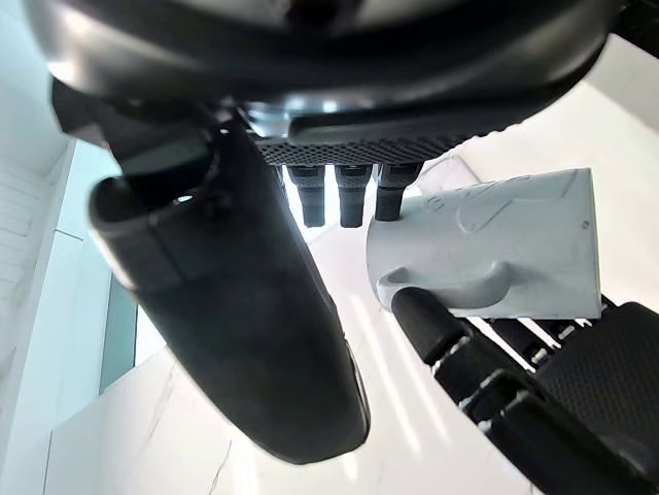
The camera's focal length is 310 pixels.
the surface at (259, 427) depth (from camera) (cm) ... 6.4
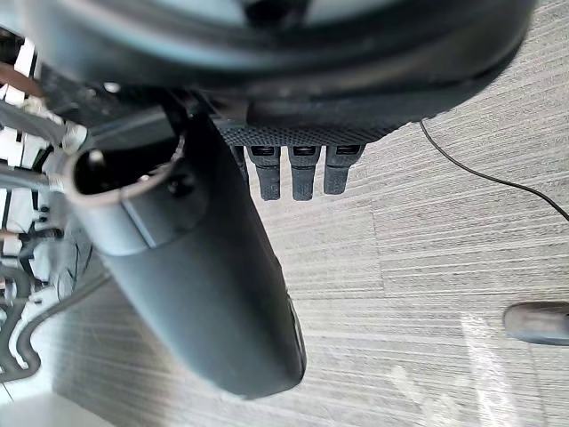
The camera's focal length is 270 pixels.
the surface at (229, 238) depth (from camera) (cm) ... 5.5
